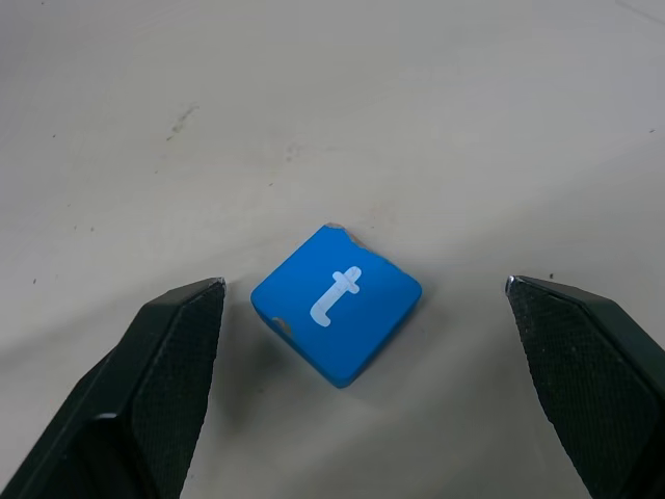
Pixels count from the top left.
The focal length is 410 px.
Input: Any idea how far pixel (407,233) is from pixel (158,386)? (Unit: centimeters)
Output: It's about 7.9 cm.
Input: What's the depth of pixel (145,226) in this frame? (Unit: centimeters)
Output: Close to 12.3 cm.
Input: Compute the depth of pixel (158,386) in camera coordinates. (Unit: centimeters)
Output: Depth: 6.3 cm.
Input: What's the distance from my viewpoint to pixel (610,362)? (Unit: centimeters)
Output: That's 6.4 cm.
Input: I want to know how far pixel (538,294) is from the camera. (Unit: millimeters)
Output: It's 85 mm away.
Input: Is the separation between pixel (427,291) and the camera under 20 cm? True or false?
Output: true
